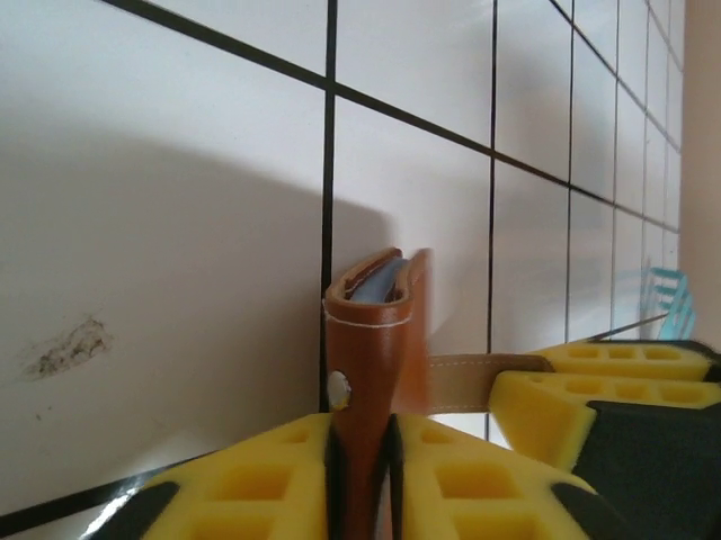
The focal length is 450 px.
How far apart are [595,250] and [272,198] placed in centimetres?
27.4

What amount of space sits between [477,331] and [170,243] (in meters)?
0.138

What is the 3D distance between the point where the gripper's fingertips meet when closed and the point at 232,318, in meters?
0.042

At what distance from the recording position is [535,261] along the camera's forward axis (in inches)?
9.44

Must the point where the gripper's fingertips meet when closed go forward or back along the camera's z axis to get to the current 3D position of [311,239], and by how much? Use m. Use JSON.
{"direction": "forward", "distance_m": 0.033}

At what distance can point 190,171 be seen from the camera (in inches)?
3.97

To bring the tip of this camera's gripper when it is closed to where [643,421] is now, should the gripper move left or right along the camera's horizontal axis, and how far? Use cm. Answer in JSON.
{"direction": "right", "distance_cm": 7.3}

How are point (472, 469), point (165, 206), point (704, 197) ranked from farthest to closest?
point (704, 197) > point (165, 206) > point (472, 469)

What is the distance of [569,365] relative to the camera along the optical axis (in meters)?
0.151

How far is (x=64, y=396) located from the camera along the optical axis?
0.274ft

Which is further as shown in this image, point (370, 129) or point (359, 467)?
point (370, 129)

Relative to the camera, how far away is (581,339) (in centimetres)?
29.6

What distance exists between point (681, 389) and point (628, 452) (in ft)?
0.087

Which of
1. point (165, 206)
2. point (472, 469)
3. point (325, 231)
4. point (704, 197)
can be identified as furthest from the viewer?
point (704, 197)

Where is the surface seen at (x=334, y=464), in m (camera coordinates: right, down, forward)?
(-0.004, 0.035, 0.081)

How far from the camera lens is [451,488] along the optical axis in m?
0.071

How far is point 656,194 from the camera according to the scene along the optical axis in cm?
45.9

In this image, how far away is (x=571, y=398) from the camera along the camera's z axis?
0.417ft

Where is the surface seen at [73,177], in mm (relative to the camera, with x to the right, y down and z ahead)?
(-54, -18, 84)

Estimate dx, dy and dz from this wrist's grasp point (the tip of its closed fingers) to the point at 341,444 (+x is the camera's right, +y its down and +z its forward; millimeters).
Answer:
(-4, -4, -15)

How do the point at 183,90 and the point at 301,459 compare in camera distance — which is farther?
the point at 183,90

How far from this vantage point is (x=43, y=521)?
82mm

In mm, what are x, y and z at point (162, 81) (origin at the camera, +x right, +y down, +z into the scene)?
(-42, -42, 96)

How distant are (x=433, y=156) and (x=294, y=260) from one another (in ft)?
0.252

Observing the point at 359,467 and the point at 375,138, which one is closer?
the point at 359,467

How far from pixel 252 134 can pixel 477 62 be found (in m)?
0.124
